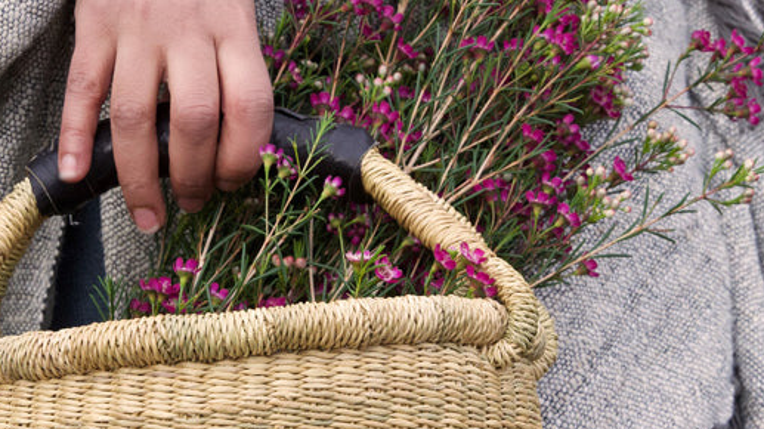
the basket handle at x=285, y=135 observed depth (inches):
23.9
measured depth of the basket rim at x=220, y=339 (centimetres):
53.0
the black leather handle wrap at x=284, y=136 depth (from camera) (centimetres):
60.6
